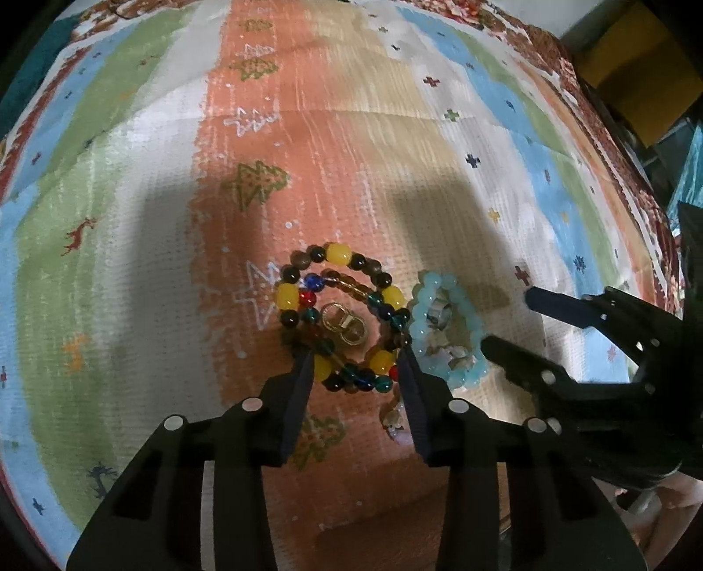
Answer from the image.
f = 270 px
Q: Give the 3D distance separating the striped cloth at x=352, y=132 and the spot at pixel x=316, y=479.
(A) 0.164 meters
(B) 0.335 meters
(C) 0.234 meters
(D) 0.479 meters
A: (C) 0.234 meters
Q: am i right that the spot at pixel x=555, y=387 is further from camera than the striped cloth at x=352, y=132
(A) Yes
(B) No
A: (B) No
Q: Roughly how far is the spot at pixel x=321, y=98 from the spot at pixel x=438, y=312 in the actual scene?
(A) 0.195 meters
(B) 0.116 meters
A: (A) 0.195 meters
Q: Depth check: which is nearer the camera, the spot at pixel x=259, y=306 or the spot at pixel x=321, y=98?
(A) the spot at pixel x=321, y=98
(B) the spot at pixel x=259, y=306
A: (B) the spot at pixel x=259, y=306
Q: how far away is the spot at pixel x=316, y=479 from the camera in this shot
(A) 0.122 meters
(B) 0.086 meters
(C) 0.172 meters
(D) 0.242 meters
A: (A) 0.122 meters
